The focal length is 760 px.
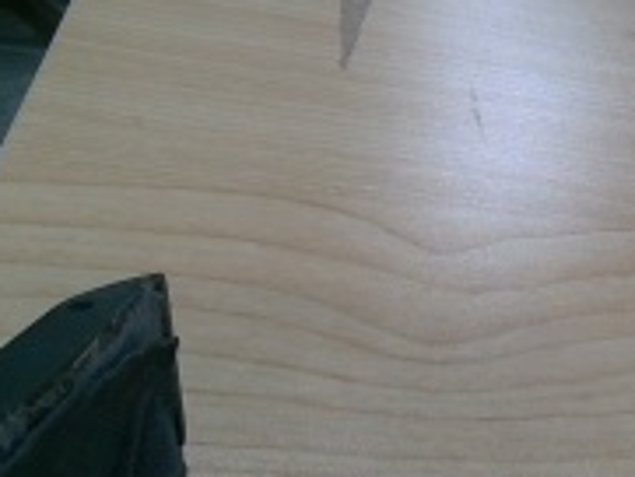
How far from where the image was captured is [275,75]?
22.8cm

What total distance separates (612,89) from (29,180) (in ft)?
0.576

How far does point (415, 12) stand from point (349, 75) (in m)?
0.049

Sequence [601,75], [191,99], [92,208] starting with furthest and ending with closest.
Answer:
[601,75] → [191,99] → [92,208]

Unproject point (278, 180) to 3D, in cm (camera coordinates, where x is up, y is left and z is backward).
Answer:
(1.4, 0.9, -19.7)

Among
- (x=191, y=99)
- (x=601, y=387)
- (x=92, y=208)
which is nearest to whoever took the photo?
(x=601, y=387)

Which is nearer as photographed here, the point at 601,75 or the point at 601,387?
the point at 601,387

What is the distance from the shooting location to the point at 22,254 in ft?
0.567

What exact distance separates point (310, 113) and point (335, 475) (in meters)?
0.110

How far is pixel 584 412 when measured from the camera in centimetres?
15.3

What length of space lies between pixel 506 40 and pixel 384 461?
0.169 m

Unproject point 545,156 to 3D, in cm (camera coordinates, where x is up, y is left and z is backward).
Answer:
(2.4, -6.6, -21.5)

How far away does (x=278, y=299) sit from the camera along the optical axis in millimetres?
169

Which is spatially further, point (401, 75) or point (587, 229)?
point (401, 75)

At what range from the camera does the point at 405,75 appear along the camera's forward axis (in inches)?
9.28

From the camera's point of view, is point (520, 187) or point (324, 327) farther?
point (520, 187)

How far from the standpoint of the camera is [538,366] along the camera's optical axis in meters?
0.161

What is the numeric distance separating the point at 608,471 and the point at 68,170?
0.140 metres

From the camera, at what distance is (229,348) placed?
15.9cm

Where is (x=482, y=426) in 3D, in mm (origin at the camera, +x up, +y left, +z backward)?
(-38, -33, -149)

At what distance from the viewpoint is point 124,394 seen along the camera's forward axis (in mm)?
82

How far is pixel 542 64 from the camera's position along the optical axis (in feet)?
0.821
